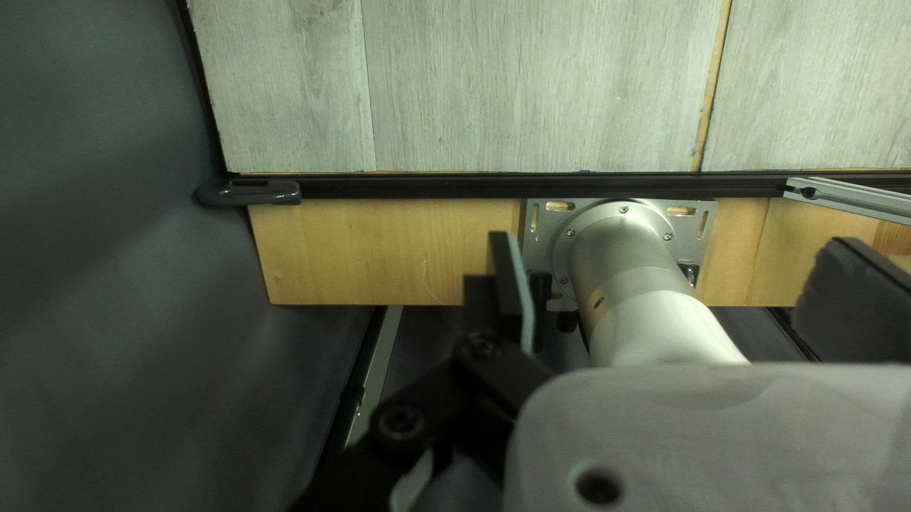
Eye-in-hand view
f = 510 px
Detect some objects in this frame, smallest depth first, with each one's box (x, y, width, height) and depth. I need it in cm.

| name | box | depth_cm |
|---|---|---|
| dark grey curtain | [0, 0, 369, 512] | 39.8 |
| light wooden board | [703, 0, 208, 171] | 44.4 |
| light wooden board | [363, 0, 360, 172] | 45.7 |
| light wooden board | [188, 0, 188, 173] | 46.7 |
| dark grey plastic handle | [196, 178, 106, 28] | 48.5 |
| light wooden board | [873, 221, 38, 35] | 49.4 |
| light wooden board | [747, 198, 133, 108] | 50.6 |
| light wooden board | [697, 198, 72, 107] | 53.2 |
| light wooden board | [249, 200, 271, 105] | 54.7 |

